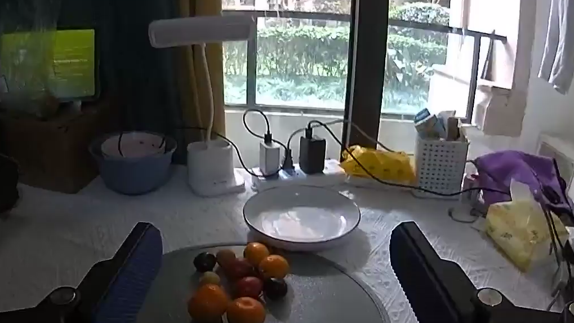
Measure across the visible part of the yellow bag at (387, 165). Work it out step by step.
Actual size ≈ 13.5 cm
Edge pixels: (343, 159), (413, 169)
Size in pixels = √((413 − 343)² + (169 − 159)²) = 71 px
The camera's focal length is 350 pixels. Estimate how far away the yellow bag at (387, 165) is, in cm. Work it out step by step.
Depth = focal length × actual size / size in pixels = 350 × 13.5 / 71 = 66.5 cm
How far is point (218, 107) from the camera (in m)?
0.68
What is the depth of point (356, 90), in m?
0.71
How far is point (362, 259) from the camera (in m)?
0.44
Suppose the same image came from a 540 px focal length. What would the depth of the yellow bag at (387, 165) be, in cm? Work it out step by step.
Depth = focal length × actual size / size in pixels = 540 × 13.5 / 71 = 102.7 cm
